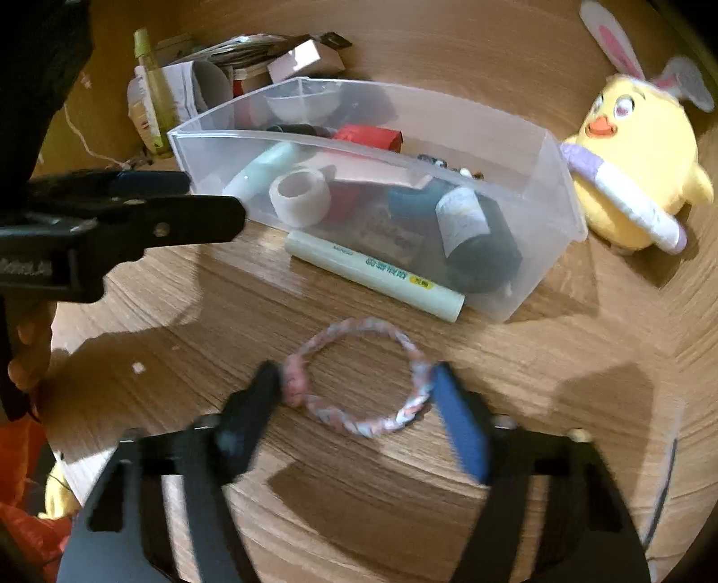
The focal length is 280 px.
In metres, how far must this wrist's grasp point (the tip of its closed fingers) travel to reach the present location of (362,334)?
0.020

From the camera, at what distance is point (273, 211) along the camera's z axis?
0.168 meters

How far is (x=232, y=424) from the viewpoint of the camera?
67 millimetres

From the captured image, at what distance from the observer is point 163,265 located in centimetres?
16.9

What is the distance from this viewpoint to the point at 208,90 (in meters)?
0.229

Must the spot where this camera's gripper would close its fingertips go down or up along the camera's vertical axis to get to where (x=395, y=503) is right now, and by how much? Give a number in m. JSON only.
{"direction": "down", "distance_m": 0.047}

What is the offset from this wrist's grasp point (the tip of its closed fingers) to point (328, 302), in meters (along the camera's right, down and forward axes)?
(-0.015, -0.034, 0.019)

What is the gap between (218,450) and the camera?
2.44 inches

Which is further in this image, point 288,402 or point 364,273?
point 364,273

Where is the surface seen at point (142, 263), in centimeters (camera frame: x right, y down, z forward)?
(-16.8, -2.7, 17.1)

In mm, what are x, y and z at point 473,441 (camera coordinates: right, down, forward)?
(35, 42, 68)

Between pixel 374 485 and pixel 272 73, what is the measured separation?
40.3 cm

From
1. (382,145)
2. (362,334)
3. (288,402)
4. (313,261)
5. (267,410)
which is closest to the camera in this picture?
(267,410)

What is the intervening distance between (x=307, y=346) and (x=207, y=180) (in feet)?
0.483

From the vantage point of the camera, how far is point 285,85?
0.692 ft

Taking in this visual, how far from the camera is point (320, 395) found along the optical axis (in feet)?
0.389

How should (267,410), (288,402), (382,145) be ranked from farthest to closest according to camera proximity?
(382,145), (288,402), (267,410)

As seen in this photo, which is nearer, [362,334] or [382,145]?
[362,334]

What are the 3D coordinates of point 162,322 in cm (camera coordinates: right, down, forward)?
(-11.8, 1.5, 14.1)

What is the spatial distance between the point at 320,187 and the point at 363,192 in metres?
0.024

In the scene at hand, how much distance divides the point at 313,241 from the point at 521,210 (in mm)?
110

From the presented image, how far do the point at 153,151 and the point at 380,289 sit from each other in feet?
1.372

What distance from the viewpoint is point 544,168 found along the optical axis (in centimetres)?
15.2

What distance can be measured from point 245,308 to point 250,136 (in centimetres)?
9.4

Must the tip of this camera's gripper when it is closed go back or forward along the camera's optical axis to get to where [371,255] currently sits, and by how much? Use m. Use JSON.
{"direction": "forward", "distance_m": 0.025}

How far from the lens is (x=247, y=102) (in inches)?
7.36

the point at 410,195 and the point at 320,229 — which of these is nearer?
the point at 410,195
